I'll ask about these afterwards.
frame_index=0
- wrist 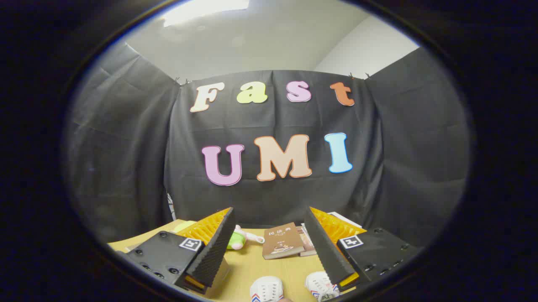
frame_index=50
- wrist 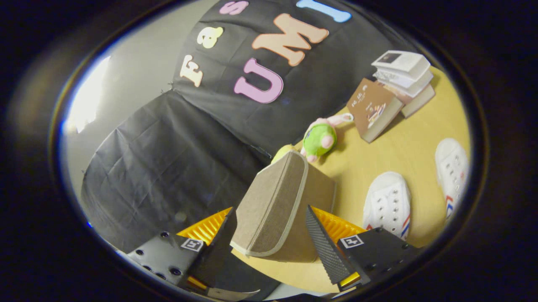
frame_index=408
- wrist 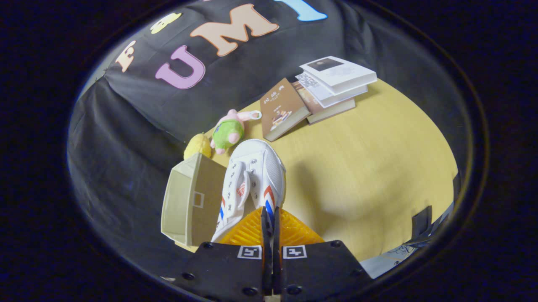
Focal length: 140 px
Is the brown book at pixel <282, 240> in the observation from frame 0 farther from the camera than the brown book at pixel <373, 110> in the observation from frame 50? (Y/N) Y
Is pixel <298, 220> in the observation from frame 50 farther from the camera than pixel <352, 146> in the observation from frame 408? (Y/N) N
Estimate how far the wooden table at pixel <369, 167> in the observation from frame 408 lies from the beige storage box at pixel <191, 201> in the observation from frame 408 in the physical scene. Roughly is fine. roughly 16 in
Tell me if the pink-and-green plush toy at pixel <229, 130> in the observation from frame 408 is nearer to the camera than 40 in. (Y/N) Y
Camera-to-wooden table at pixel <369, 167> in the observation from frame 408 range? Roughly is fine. roughly 10 in
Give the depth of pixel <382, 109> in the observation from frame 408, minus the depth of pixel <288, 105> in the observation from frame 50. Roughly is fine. -21 in
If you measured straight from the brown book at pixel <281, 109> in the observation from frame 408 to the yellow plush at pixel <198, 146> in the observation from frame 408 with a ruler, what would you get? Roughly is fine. roughly 17 in
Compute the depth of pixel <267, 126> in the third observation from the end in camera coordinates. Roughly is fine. roughly 38 in
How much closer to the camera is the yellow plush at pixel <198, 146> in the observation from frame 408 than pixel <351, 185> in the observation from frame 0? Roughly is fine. 10 in
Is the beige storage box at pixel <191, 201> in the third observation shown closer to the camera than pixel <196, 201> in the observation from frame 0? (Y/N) Y
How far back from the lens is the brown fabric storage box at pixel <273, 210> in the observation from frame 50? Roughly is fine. roughly 8 in
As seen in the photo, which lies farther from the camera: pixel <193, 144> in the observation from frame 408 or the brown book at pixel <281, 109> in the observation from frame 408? pixel <193, 144> in the observation from frame 408
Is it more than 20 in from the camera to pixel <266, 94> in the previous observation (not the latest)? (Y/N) Y
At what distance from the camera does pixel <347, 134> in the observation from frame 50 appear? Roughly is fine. roughly 18 in
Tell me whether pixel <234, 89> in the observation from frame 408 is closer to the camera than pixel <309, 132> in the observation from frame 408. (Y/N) N
